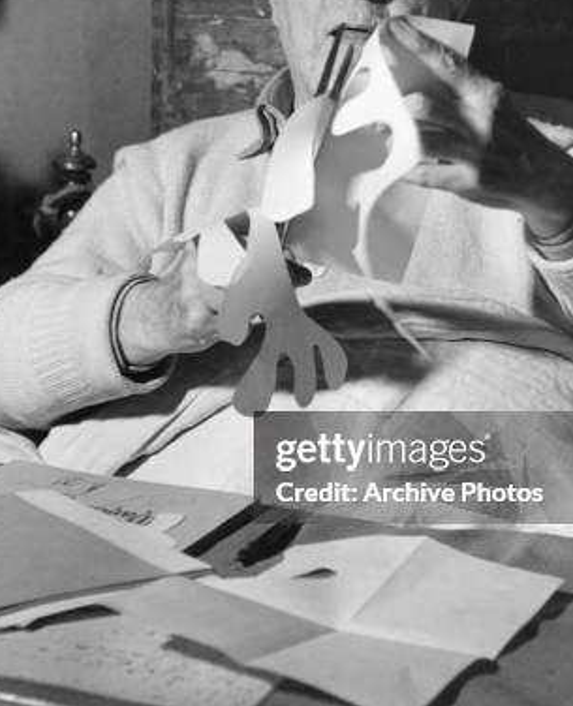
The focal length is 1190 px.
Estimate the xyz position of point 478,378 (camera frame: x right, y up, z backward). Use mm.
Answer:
(169, -22, -1062)

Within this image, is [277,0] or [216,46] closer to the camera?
[277,0]

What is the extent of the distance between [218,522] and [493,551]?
0.17m

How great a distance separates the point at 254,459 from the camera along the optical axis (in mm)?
1043

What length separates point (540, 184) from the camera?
883mm

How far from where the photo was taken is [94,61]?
64.0 inches

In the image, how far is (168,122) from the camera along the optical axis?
1.57 meters

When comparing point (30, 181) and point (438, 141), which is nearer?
point (438, 141)

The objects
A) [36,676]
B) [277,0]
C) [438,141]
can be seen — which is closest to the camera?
[36,676]

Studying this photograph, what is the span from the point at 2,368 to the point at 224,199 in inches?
12.0

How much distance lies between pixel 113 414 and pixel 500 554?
482 mm

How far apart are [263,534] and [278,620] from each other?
0.41 ft

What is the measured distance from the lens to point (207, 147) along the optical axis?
1.30 metres

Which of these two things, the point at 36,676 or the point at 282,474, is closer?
the point at 36,676

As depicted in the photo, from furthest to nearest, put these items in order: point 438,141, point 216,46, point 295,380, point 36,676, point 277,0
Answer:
1. point 216,46
2. point 277,0
3. point 295,380
4. point 438,141
5. point 36,676

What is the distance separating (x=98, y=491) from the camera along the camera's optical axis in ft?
2.69

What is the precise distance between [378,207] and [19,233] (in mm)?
796

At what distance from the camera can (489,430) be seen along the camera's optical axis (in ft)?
3.38

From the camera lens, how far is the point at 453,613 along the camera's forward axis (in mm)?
643

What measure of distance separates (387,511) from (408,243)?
0.23m

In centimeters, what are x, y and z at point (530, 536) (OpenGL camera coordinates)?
(15, -12, -77)

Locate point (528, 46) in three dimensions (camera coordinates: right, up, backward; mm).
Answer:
(292, 369, -1423)

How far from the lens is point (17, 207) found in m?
1.70
